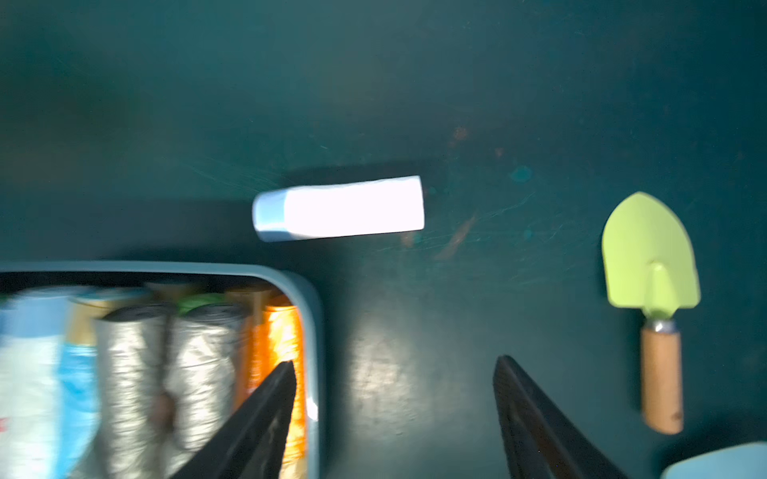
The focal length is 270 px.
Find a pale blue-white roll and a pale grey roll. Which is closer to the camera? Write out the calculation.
Pale blue-white roll: at (382, 205), depth ≈ 23.1 cm
Pale grey roll: at (206, 333), depth ≈ 19.3 cm
Depths: 19.3 < 23.1
Closer: pale grey roll
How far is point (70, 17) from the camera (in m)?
0.29
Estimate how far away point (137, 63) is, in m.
0.28
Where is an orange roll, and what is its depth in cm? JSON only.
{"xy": [281, 315], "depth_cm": 22.3}
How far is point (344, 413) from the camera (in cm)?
26.6
